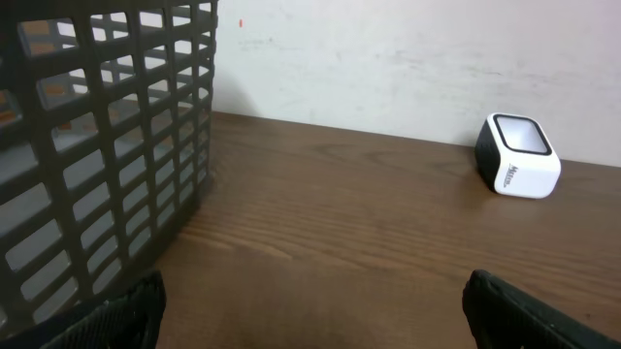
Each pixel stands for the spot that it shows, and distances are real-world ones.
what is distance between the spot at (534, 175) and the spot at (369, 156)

Around 241 millimetres

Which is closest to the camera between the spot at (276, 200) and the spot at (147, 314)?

The spot at (147, 314)

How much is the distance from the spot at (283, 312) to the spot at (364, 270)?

Around 94 millimetres

